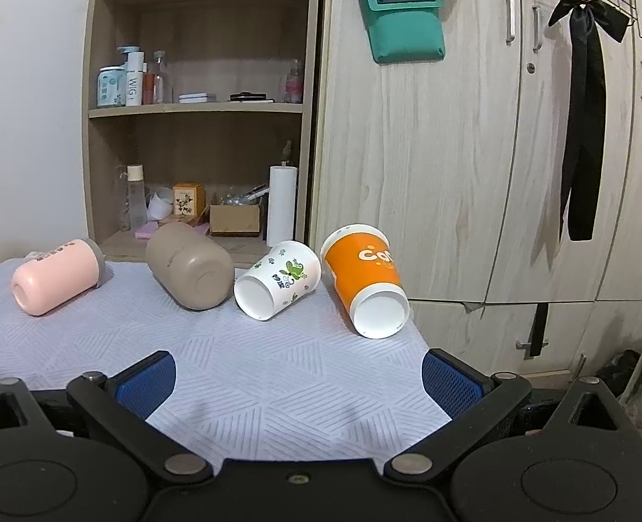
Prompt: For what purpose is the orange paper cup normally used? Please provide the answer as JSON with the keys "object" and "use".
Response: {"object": "orange paper cup", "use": "holding beverages for drinking"}

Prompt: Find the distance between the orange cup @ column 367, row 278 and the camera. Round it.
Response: I'd say 38 cm.

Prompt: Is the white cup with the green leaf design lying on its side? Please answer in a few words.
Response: Yes, it is lying down.

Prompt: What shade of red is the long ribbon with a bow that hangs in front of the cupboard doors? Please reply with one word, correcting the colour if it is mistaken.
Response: Black

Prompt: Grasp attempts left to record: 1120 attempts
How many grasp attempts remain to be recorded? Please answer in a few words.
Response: 1120 attempts

